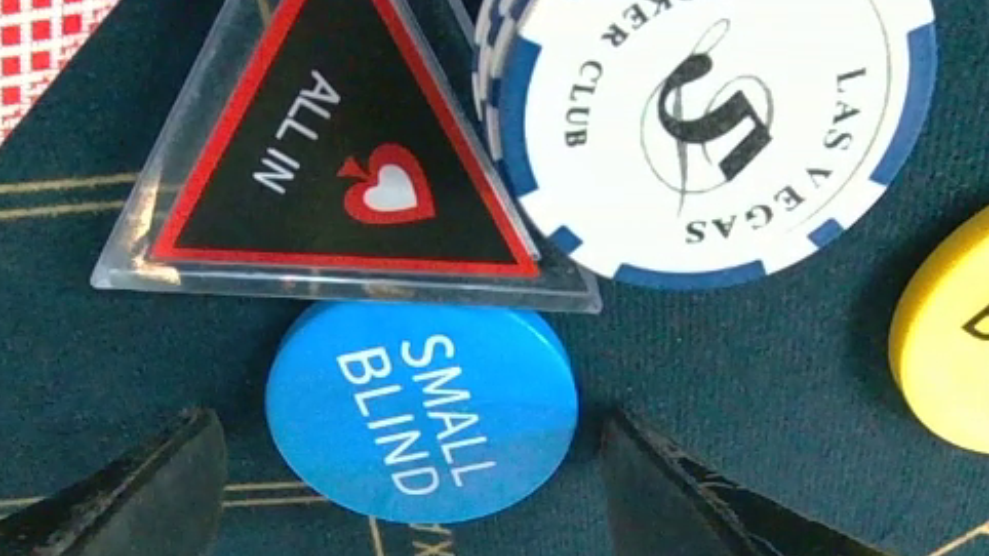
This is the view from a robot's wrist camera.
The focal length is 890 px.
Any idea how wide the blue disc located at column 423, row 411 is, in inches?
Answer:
2.0 inches
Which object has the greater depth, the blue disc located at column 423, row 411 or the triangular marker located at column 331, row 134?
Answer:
the blue disc
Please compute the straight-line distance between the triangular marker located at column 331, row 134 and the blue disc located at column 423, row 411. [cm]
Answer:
5.0 centimeters
